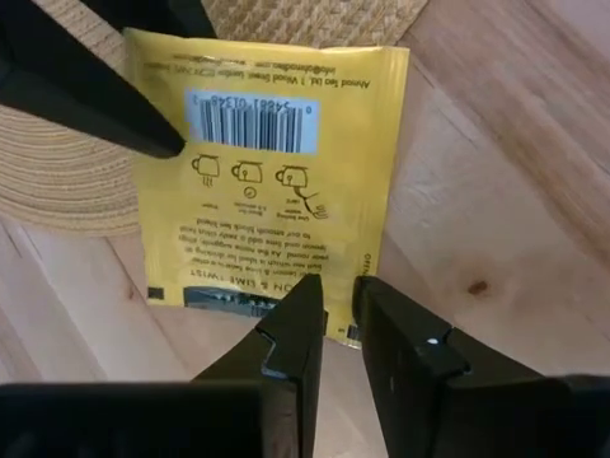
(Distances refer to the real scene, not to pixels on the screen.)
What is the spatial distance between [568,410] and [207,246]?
8.7cm

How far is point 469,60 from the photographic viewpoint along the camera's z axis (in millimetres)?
87

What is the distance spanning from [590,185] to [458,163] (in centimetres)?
2.6

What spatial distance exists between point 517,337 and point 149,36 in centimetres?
10.8

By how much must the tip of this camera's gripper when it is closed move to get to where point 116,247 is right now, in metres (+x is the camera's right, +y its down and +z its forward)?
(-0.079, -0.012, 0.039)

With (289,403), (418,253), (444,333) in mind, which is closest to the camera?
(289,403)

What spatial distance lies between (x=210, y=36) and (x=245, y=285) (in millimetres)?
61

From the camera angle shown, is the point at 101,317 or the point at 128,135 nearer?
the point at 128,135

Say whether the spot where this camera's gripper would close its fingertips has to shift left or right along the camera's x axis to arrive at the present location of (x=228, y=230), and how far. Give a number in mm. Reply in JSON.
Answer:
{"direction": "left", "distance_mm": 31}

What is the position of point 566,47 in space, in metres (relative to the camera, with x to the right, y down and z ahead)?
(0.051, -0.035, 0.079)

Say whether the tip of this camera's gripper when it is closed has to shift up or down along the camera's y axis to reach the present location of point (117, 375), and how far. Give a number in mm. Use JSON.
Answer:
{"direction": "down", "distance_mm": 39}

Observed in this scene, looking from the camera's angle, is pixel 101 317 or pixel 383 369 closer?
pixel 383 369

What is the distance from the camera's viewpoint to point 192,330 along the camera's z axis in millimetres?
139

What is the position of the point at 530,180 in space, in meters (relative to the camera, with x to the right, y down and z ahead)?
(0.047, -0.010, 0.086)

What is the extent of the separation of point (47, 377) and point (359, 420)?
0.150 metres

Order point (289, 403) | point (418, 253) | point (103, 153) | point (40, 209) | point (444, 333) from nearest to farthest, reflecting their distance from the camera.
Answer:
point (289, 403) → point (444, 333) → point (418, 253) → point (103, 153) → point (40, 209)

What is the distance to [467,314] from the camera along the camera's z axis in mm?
97

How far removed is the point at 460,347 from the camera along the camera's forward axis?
0.068 metres

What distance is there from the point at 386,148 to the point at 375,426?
0.248ft

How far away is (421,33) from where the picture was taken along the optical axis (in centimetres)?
9.0

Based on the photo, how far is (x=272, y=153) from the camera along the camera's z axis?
9.5 centimetres

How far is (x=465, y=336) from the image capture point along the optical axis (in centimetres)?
7.2

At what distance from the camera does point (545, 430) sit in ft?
0.129

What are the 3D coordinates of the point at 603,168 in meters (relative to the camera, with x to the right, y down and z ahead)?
(0.058, -0.012, 0.080)

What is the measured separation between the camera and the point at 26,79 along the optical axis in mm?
69

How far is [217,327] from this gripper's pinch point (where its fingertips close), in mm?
48
